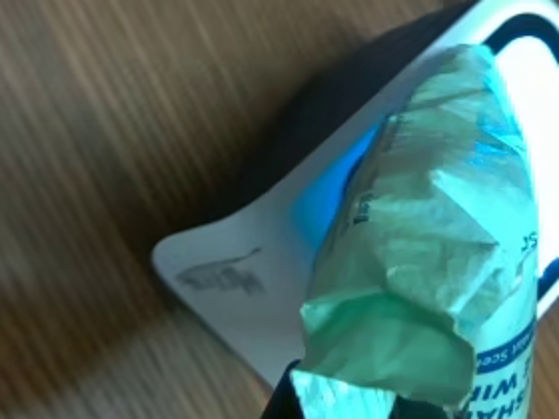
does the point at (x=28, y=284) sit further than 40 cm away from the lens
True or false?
False
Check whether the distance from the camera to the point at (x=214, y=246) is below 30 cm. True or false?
True
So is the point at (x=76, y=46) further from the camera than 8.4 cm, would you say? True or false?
True
